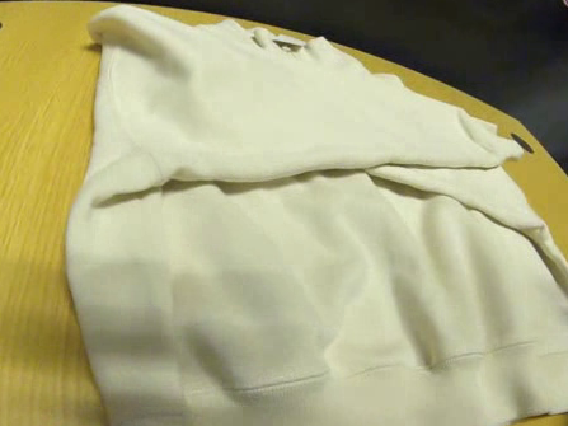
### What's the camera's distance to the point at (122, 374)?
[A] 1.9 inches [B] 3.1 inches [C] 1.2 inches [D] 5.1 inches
[D]

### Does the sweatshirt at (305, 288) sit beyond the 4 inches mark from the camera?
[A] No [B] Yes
[B]

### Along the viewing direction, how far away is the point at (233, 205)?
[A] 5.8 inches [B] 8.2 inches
[B]

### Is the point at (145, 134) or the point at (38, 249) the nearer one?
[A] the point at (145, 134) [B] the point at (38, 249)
[B]

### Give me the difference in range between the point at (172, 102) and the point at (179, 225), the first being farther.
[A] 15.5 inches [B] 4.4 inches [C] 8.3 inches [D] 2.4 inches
[D]

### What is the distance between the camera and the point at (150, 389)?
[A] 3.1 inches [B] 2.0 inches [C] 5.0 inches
[C]

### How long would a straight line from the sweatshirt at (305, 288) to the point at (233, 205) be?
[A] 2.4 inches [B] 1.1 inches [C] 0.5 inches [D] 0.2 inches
[A]

